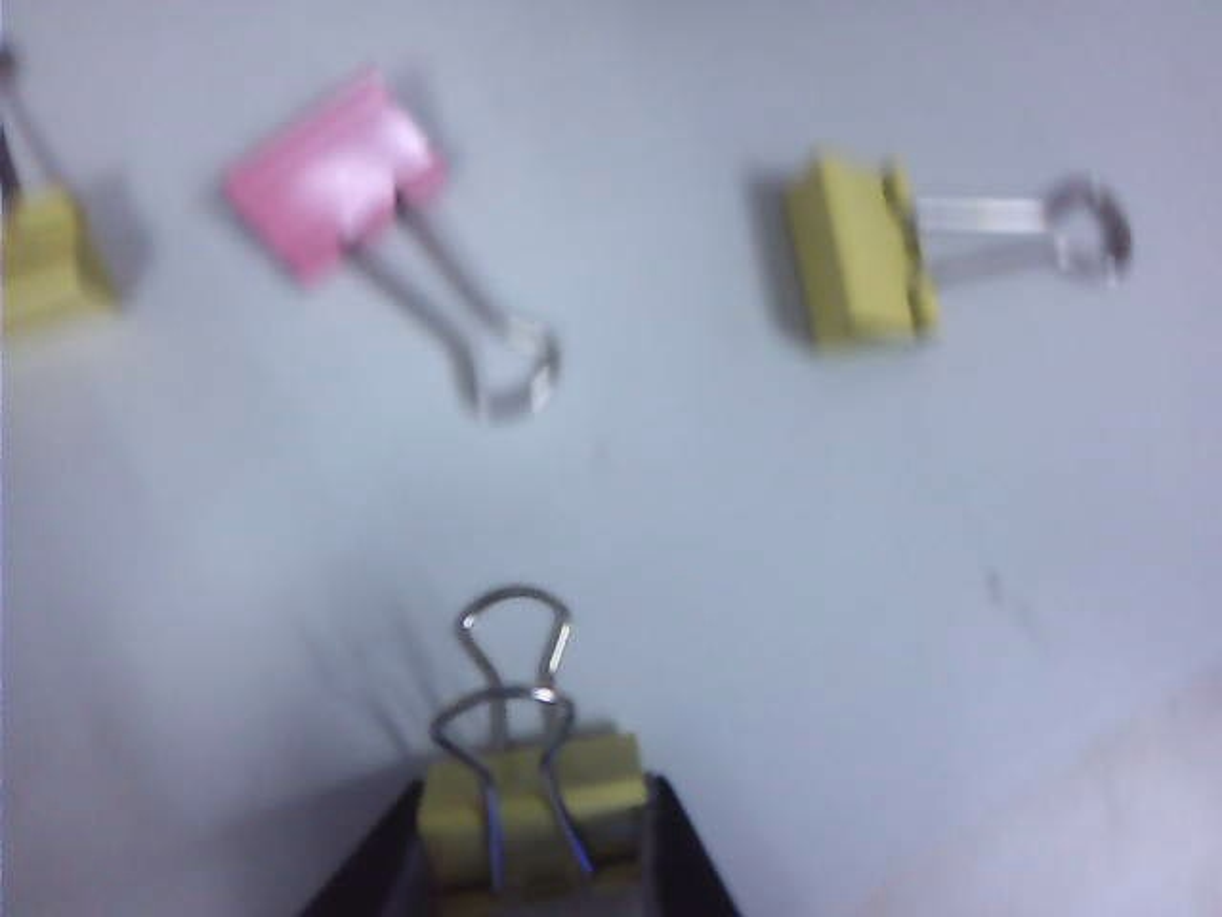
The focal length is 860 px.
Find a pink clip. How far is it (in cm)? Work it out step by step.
Pixel: (316, 191)
Edge pixels: (258, 235), (413, 121)
Size in the image = sqrt((413 - 258)^2 + (235 - 121)^2) = 192 px
Actual size ≈ 2.5 cm
Distance = focal length * actual size / size in the image = 860 * 2.5 / 192 = 11.2 cm
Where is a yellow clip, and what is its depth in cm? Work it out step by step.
Pixel: (867, 285)
Edge pixels: (840, 160), (879, 337)
Size in the image = sqrt((879 - 840)^2 + (337 - 160)^2) = 181 px
Actual size ≈ 2.5 cm
Distance = focal length * actual size / size in the image = 860 * 2.5 / 181 = 11.9 cm
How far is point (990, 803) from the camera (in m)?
0.107
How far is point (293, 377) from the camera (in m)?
0.111
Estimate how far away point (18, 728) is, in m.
0.102
